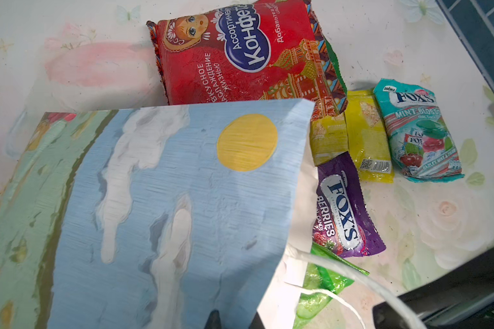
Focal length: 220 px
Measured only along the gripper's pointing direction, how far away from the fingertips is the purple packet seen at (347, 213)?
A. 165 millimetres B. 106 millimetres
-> A
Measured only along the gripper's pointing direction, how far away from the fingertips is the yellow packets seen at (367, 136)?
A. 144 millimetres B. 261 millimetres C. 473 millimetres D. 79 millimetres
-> B
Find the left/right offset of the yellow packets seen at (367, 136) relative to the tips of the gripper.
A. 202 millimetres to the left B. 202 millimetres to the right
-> B
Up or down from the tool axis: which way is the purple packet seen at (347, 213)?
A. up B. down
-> B
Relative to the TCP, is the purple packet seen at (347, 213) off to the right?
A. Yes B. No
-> A
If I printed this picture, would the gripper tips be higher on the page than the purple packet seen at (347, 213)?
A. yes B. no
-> B
